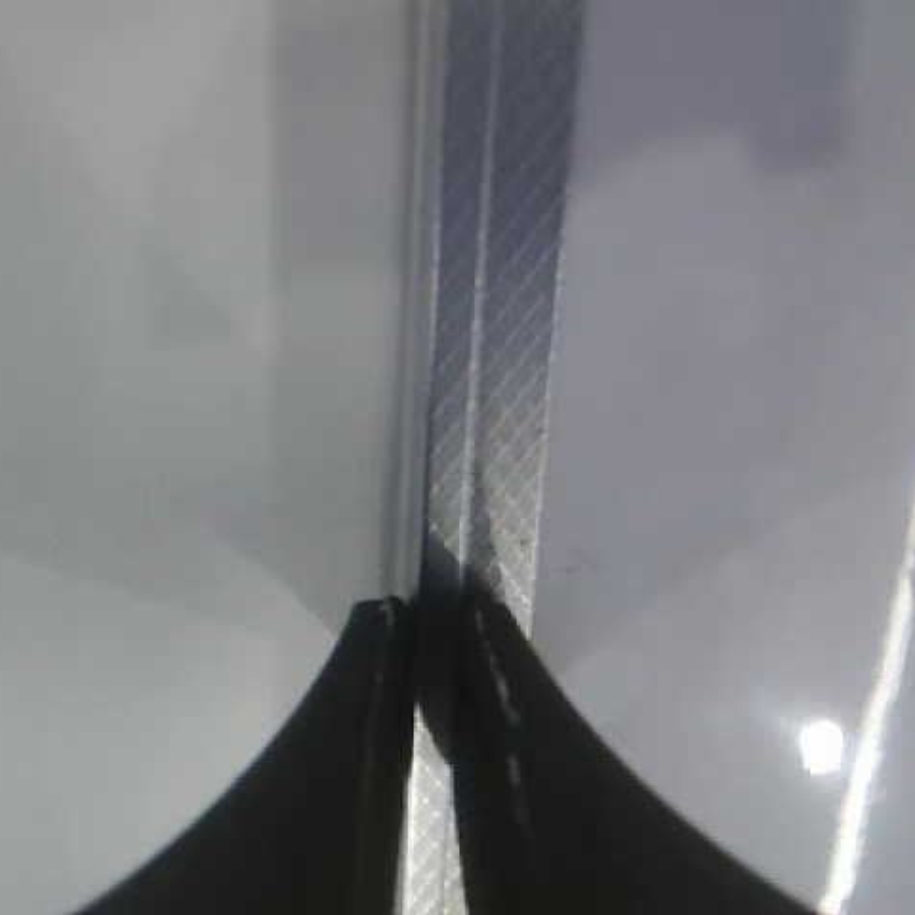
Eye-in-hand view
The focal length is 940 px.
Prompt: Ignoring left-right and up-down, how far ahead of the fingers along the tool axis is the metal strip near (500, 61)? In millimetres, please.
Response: 22 millimetres more.

